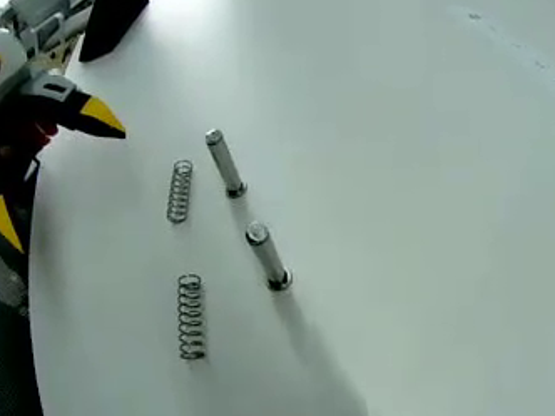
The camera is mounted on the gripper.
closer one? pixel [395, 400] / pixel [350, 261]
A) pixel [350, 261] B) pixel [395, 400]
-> B
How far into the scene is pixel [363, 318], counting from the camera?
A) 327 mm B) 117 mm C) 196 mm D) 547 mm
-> C
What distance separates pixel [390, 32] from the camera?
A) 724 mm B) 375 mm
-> B
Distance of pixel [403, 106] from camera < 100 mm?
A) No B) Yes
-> A
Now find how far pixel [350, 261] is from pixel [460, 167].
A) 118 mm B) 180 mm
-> A
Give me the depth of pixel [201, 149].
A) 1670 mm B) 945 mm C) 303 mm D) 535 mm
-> C
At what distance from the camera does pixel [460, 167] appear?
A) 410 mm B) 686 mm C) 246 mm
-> C
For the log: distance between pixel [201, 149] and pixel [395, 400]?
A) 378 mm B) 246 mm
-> B
